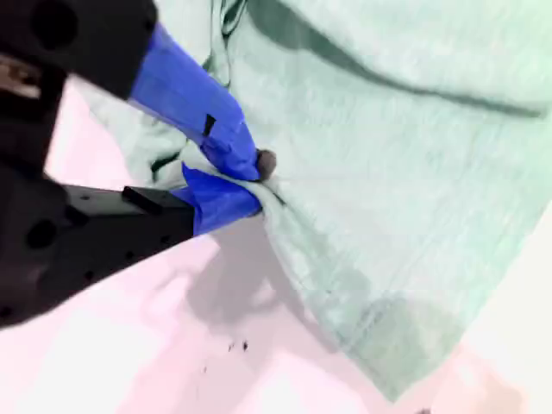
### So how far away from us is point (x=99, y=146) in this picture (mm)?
Looks like 281 mm.

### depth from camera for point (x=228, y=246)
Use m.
That's 0.22 m.

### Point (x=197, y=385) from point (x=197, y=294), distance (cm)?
About 5 cm apart.

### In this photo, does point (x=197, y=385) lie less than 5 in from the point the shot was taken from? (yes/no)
no

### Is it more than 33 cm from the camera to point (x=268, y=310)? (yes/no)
no

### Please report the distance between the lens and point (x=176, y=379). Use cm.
Depth: 22 cm.

